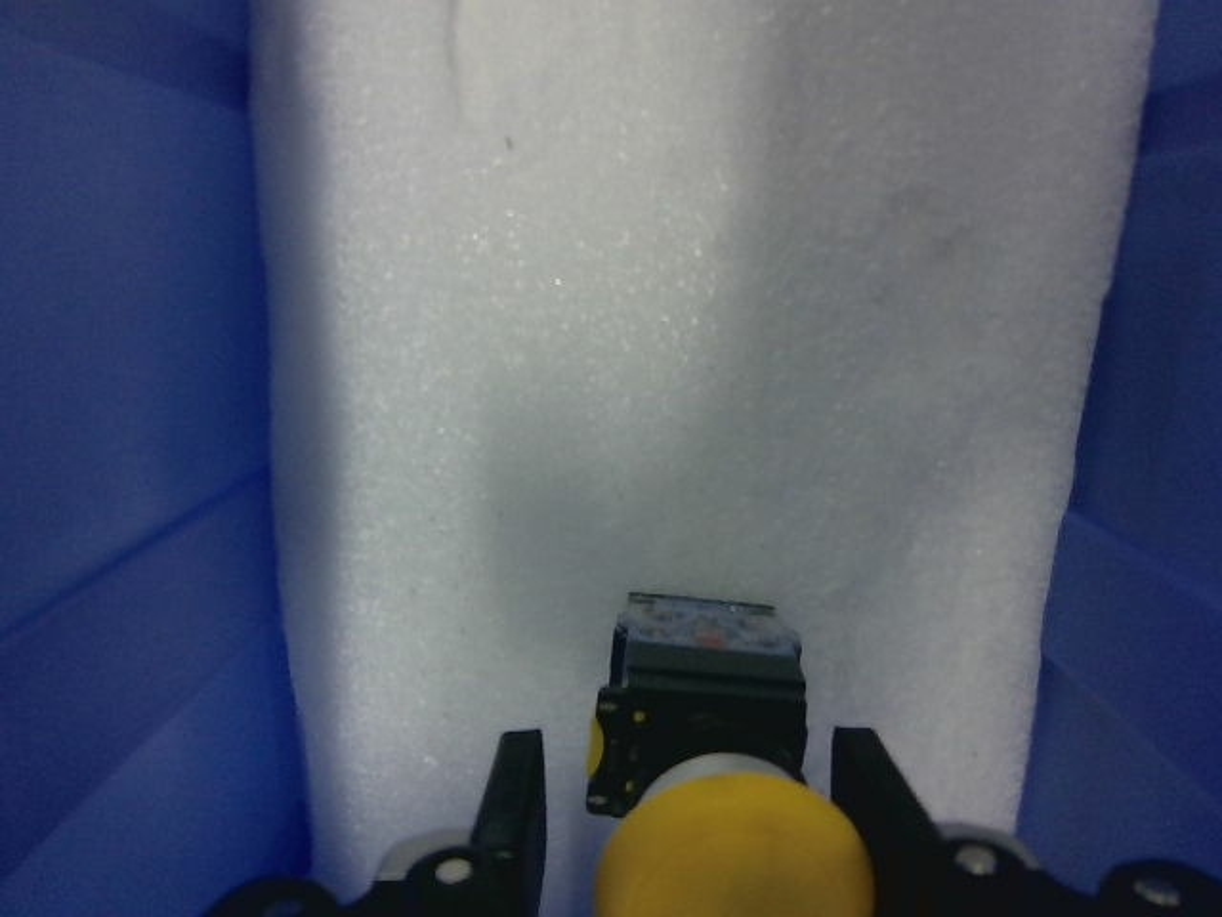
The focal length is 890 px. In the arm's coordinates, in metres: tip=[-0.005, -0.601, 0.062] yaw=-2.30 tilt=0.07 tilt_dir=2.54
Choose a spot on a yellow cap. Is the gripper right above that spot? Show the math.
Yellow cap: pixel (736, 851)
Going straight down, the gripper lands at: (672, 695)
Offset right in the picture ~ 0.004 m
Offset up in the picture ~ 0.013 m (measured parallel to the ground, though from here the point appears below the landing spot)
Picture right, in the arm's axes = (cos(yaw), sin(yaw)) = (cos(-2.30), sin(-2.30)) = (-0.666, -0.746)
Picture up, in the arm's axes = (-sin(yaw), cos(yaw)) = (0.746, -0.666)
Move = offset right * picture right + offset up * picture up = 0.004 * (-0.666, -0.746) + 0.013 * (0.746, -0.666) = (0.007, -0.012) m
New position = tip + move = (-0.005, -0.601) + (0.007, -0.012) = (0.002, -0.613) m
Distance to move = sqrt(0.007**2 + (-0.012)**2) = 0.014 m
Lined up (within 0.02 m)? 0.014 < 0.02, so yes
